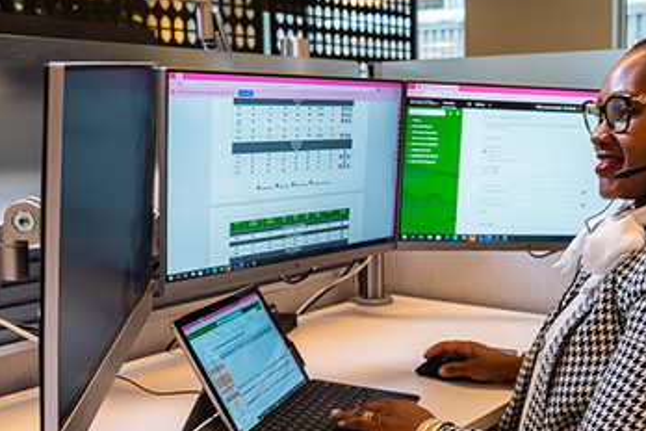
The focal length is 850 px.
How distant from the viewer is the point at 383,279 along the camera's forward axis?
83.0 inches

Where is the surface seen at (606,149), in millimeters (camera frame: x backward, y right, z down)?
(-1216, 412, -97)

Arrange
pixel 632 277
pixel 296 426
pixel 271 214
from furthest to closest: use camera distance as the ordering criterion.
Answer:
pixel 271 214, pixel 296 426, pixel 632 277

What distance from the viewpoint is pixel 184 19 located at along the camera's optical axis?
225 inches

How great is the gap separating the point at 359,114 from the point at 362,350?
460 mm

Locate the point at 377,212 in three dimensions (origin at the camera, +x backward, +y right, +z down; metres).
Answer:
(-1.67, 0.11, -0.01)

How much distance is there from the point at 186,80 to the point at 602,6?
6.35 meters

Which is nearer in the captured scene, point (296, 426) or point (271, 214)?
point (296, 426)

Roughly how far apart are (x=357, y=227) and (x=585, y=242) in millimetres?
571

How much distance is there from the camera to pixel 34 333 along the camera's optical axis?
1396mm

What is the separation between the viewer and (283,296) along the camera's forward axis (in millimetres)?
1893

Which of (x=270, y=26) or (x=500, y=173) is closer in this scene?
(x=500, y=173)

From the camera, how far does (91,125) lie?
814mm

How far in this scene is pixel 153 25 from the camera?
18.3ft

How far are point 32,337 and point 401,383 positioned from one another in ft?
1.95

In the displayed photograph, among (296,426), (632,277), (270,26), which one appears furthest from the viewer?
(270,26)

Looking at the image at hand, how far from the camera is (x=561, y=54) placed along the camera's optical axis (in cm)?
199

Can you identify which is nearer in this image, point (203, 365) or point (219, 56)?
point (203, 365)

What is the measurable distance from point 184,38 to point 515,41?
307cm

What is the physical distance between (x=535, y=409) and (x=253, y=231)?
548mm

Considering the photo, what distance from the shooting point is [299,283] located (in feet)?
6.29

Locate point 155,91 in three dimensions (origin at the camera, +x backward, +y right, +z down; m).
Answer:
(-1.22, -0.23, -0.17)

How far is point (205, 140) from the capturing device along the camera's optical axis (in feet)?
4.33
